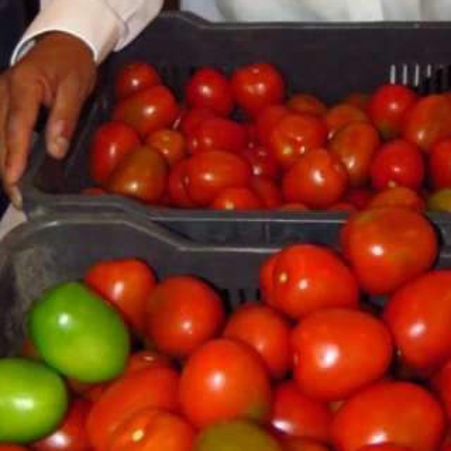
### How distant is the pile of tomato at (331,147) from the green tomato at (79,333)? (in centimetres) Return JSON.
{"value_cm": 31.6}

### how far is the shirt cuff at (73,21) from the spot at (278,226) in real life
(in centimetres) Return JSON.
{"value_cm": 29.7}

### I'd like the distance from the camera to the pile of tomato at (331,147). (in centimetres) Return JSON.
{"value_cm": 123.0}

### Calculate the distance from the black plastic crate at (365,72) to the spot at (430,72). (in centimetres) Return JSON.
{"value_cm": 6.0}

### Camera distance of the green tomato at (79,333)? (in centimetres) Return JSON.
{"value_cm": 100.7}

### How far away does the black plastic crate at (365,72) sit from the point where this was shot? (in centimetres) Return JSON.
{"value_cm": 134.0}

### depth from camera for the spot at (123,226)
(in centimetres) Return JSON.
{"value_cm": 106.2}

